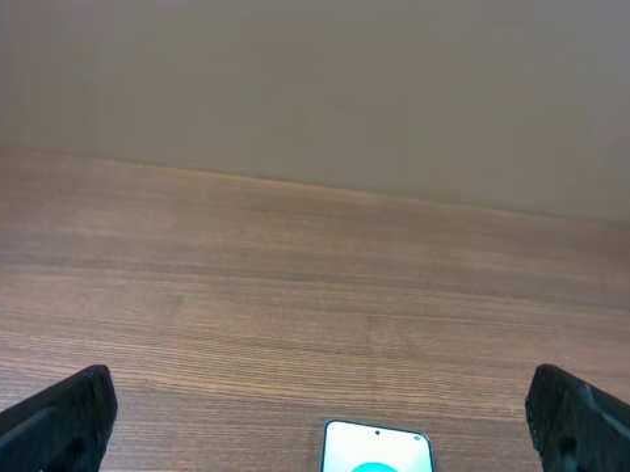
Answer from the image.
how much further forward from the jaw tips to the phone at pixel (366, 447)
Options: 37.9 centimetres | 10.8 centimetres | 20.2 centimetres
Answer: 10.8 centimetres
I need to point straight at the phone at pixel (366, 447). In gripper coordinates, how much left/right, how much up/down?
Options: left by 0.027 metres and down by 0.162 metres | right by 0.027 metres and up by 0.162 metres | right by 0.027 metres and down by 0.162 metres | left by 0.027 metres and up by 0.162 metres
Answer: right by 0.027 metres and down by 0.162 metres
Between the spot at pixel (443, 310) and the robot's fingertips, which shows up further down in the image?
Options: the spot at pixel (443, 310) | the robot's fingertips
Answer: the robot's fingertips
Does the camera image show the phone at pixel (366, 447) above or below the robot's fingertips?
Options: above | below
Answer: below
